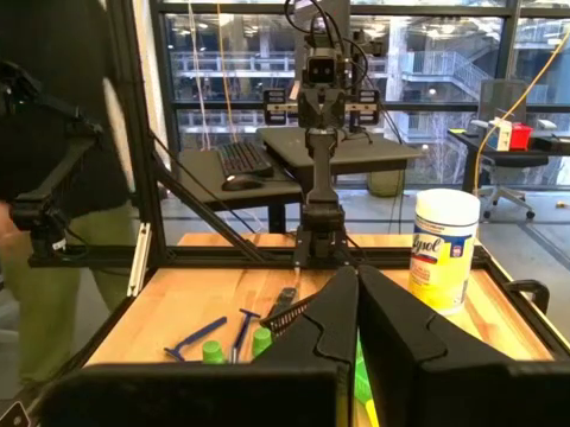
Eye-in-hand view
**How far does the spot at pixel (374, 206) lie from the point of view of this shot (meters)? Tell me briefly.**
Around 3.24 m.

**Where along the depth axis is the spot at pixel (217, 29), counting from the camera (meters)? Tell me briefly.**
Its depth is about 3.15 m.

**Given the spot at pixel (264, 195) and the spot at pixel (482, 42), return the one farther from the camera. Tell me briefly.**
That's the spot at pixel (482, 42).

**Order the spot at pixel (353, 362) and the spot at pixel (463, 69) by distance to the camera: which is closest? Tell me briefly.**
The spot at pixel (353, 362) is closer.

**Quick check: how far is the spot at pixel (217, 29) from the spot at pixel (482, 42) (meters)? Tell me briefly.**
About 2.20 m apart.

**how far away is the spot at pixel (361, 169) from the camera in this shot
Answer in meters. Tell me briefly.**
It's roughly 1.17 m from the lens.

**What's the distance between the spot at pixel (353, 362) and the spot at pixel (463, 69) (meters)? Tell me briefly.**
Estimated: 3.70 m.

